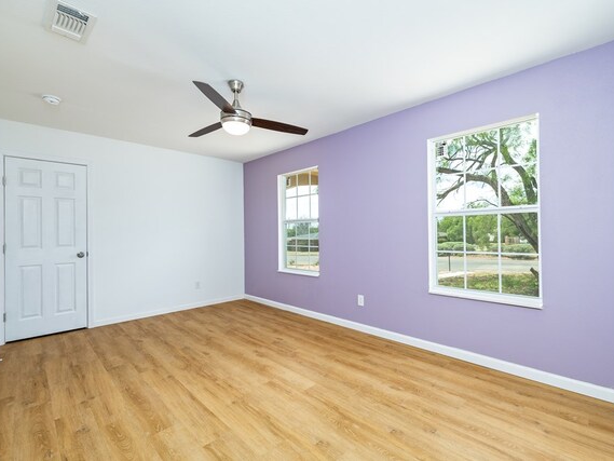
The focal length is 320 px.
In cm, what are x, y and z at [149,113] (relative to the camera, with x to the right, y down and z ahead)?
(-169, -125, 346)

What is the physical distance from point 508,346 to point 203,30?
10.8ft

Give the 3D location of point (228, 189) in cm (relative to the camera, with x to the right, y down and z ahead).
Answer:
(-137, -72, 561)

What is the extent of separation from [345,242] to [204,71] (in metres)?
2.41

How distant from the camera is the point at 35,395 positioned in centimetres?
245

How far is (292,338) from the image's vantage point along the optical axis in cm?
361

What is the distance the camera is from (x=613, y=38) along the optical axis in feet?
6.75

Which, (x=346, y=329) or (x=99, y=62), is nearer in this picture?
(x=99, y=62)

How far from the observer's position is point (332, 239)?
417 centimetres

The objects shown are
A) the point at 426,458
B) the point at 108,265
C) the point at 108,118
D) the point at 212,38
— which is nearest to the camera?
the point at 426,458

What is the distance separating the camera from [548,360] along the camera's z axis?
7.78 ft

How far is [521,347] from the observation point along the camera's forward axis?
8.25 ft

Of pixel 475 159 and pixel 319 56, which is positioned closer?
pixel 319 56

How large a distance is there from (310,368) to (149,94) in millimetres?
2901

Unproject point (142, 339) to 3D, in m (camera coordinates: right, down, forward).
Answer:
(-1.88, 1.26, 3.71)

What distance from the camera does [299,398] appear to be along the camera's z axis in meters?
2.30

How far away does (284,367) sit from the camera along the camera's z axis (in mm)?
2847

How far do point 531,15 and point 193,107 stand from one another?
288cm

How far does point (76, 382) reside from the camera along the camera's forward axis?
266 centimetres

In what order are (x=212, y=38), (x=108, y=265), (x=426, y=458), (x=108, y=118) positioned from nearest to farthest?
(x=426, y=458)
(x=212, y=38)
(x=108, y=118)
(x=108, y=265)

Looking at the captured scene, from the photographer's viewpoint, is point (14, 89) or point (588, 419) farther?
point (14, 89)

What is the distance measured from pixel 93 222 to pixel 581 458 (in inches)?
204

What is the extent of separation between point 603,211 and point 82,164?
541 centimetres
